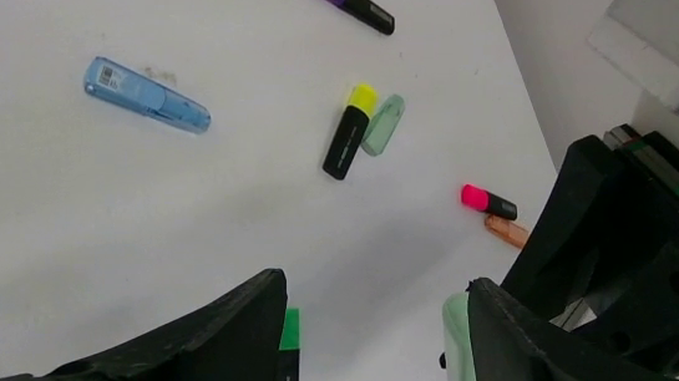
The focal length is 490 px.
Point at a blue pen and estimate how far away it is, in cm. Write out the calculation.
Location: (145, 94)
Edge pixels: (140, 114), (155, 81)
Apparent span = √((155 − 140)² + (114 − 81)²) = 36 px
True span ≈ 2.6 cm
Distance = focal length × true span ÷ apparent span = 490 × 2.6 ÷ 36 = 35.4 cm
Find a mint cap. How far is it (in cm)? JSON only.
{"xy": [384, 125], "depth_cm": 50.1}
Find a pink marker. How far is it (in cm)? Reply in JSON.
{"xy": [489, 199], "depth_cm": 60.1}
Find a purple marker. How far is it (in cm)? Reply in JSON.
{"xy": [353, 0], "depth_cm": 50.1}
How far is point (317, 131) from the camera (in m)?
0.455
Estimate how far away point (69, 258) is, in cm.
30.0
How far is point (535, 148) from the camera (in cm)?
74.3
